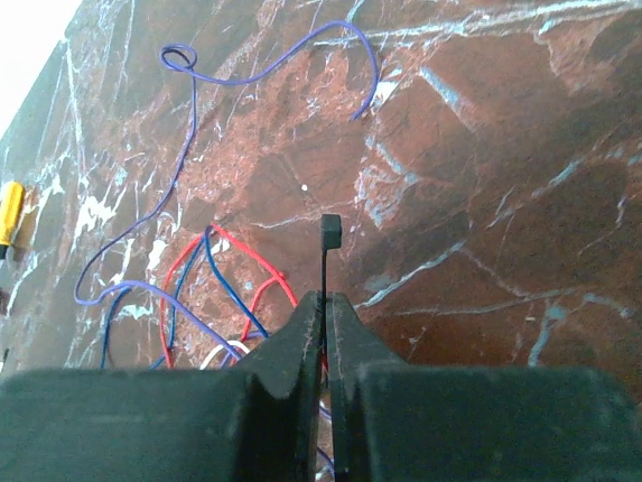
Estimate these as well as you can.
The camera is separated from the point at (243,100) by 24 centimeters.
The camera is separated from the point at (475,324) by 13 centimeters.
The camera is separated from the point at (412,346) by 14 centimeters.
The camera is separated from the point at (242,409) by 4 centimeters.
The camera is separated from the point at (124,209) by 31 centimeters.
